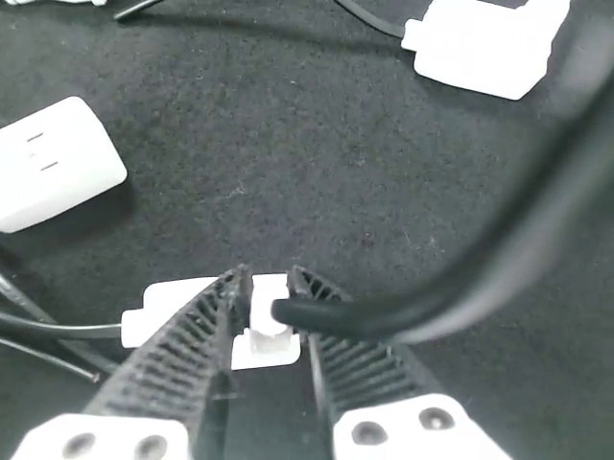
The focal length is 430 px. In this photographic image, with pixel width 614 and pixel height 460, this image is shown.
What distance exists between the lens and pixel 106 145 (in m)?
0.150

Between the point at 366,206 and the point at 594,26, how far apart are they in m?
0.138

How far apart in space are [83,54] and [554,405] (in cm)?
22.4

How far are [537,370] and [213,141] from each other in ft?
0.490

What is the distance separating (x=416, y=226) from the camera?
0.556 feet

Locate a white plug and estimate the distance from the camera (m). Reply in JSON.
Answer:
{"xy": [266, 331], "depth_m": 0.115}

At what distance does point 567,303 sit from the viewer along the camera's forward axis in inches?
6.60

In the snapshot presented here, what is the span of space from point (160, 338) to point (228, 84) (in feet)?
0.376

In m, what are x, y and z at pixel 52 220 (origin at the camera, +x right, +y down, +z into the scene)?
(-0.091, -0.001, 0.159)

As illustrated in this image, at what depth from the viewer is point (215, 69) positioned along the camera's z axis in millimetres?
178

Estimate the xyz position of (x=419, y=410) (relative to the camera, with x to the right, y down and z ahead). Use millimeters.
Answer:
(21, 33, 78)

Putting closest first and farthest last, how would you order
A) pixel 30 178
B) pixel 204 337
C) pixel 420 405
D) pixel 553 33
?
pixel 420 405, pixel 204 337, pixel 30 178, pixel 553 33

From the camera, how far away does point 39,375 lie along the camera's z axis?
0.485 ft

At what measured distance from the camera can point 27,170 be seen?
5.67 inches

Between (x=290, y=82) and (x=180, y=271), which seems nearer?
(x=180, y=271)

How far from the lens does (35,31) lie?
176 mm

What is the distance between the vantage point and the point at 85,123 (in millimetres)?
149
